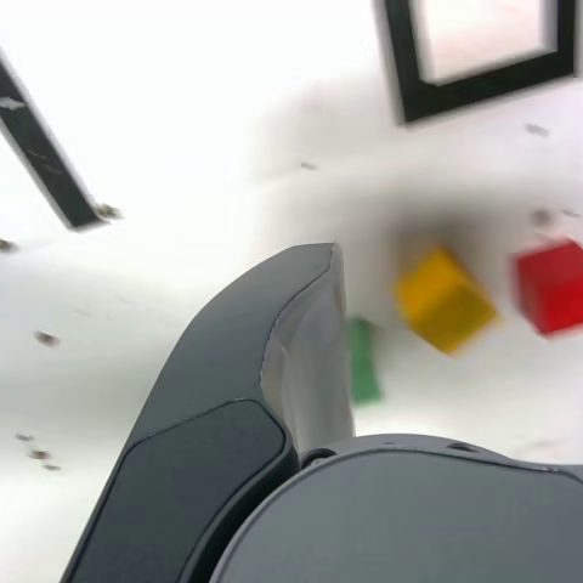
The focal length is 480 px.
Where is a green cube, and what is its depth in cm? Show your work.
Position in the image: (366, 360)
Opposite edges: (361, 318), (366, 404)
Apparent span = √((366 - 361)² + (404 - 318)²) = 86 px
Physical span ≈ 5.6 cm
Depth = focal length · physical span / apparent span = 480 · 5.6 / 86 = 31.3 cm
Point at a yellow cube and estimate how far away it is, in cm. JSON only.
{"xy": [445, 301], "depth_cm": 26.5}
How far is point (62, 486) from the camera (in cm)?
38.1
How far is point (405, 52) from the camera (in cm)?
22.9
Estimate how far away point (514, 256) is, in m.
0.300
